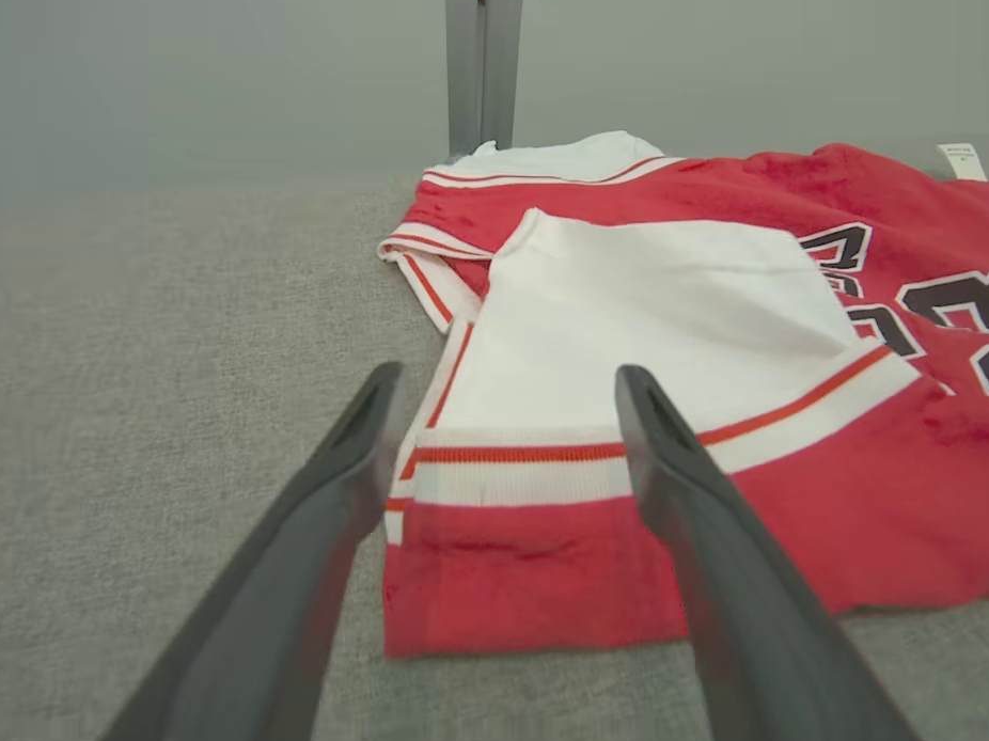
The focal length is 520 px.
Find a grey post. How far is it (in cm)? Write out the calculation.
Position in the image: (470, 61)
Endpoints: (448, 72), (517, 72)
Size in pixels = 517 - 448 = 69 px
True size ≈ 7.5 cm
Depth = focal length · true size / size in pixels = 520 · 7.5 / 69 = 56.5 cm
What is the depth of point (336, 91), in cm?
53.0
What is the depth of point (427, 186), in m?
0.265
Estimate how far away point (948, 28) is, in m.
0.639
